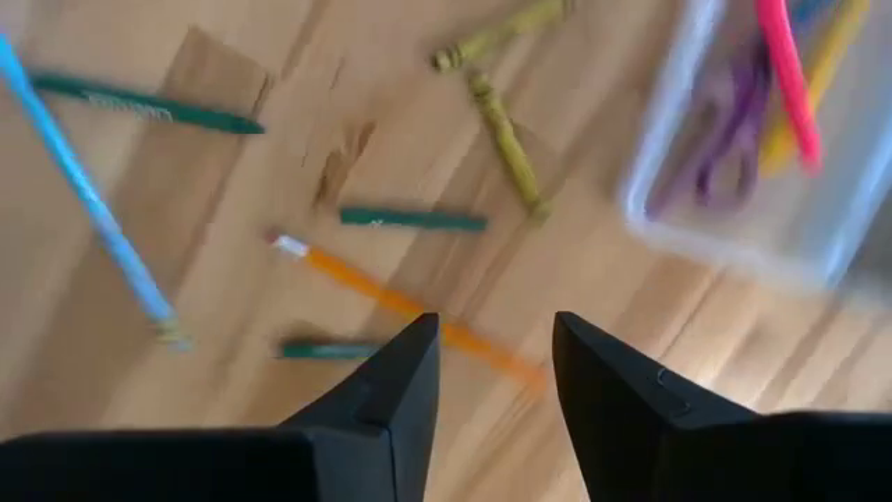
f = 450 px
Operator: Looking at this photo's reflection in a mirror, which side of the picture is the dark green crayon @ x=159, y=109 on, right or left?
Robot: right
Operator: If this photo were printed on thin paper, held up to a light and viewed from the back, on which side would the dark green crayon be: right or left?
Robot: right
